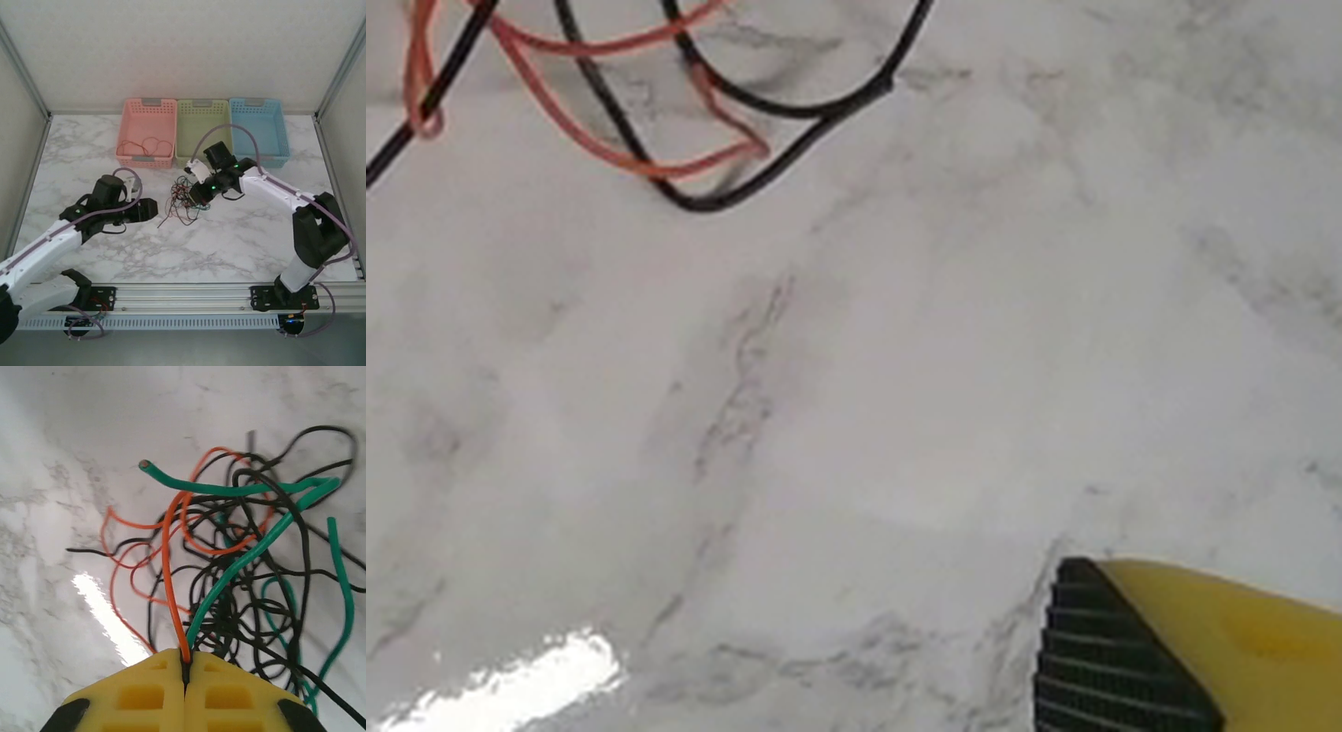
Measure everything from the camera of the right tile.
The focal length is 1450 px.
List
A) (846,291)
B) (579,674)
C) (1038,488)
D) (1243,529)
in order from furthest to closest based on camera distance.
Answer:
(1243,529) > (1038,488) > (846,291) > (579,674)

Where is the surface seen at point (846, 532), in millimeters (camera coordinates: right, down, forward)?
(-2, 33, 304)

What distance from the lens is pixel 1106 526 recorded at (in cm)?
36.3

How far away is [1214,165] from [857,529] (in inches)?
5.99

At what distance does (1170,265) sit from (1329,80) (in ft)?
0.31

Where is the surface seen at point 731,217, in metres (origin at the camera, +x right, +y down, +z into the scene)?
(-0.024, -0.029, 0.280)

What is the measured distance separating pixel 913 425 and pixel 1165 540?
0.307 ft

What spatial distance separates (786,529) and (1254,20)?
0.680ft

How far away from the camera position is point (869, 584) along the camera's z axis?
1.013 feet

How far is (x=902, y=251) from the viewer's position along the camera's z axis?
313 millimetres

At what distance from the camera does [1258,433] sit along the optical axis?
40.7 centimetres

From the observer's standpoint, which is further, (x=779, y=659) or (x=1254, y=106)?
(x=1254, y=106)

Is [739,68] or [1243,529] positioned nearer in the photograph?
[739,68]

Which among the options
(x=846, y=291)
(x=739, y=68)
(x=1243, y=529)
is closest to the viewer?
(x=739, y=68)

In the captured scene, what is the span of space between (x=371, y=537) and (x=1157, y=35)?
0.24m

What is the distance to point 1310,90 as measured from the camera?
1.391 feet

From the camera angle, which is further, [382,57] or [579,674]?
[579,674]

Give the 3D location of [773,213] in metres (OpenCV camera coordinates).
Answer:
(-0.016, -0.030, 0.288)

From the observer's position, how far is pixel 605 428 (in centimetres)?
26.2

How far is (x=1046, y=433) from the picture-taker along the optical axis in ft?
1.14

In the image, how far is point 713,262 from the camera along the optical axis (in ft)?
0.91

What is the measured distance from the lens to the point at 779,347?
11.40 inches

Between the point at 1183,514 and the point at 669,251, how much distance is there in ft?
0.56
